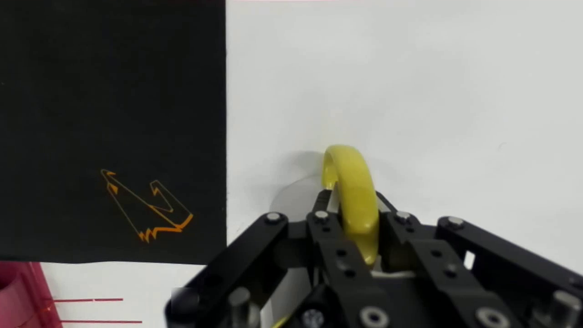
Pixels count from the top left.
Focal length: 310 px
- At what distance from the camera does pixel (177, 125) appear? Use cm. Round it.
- roughly 19 cm
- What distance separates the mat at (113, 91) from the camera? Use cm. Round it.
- roughly 18 cm
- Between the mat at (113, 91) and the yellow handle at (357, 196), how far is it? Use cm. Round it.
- roughly 15 cm
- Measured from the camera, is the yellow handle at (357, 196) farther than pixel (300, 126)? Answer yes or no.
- no
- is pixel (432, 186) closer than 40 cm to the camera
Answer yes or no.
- yes
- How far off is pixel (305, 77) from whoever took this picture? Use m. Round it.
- roughly 0.18 m
